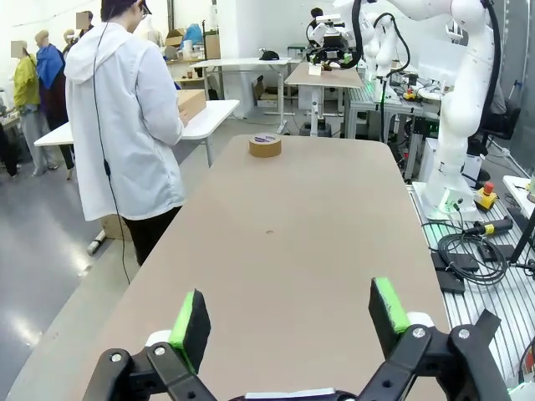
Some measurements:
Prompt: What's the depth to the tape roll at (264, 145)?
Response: 94.6 centimeters.

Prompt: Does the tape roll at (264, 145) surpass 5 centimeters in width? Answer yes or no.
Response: Yes.

